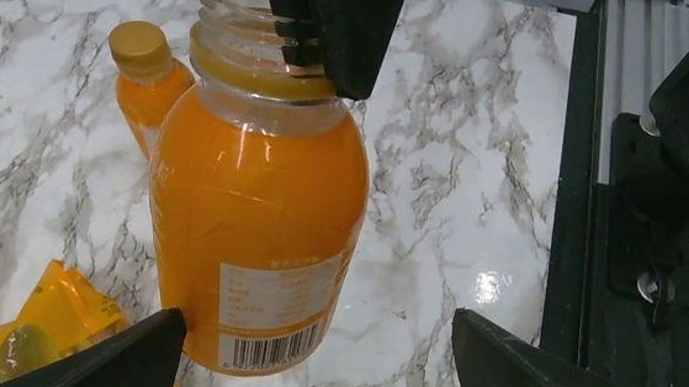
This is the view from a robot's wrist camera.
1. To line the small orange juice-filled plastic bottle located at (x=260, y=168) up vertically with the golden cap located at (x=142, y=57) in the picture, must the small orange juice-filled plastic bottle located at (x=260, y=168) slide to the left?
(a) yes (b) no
a
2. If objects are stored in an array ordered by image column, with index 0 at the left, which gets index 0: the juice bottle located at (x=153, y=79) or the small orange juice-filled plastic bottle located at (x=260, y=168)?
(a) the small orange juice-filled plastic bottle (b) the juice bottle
b
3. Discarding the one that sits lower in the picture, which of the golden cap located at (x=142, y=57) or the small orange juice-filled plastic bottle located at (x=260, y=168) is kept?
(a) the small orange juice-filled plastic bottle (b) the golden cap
b
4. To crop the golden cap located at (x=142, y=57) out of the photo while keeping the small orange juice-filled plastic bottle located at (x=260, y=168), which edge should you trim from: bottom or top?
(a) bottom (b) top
b
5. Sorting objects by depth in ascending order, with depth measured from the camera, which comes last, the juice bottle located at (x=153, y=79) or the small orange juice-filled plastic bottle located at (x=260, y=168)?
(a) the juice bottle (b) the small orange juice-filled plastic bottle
a
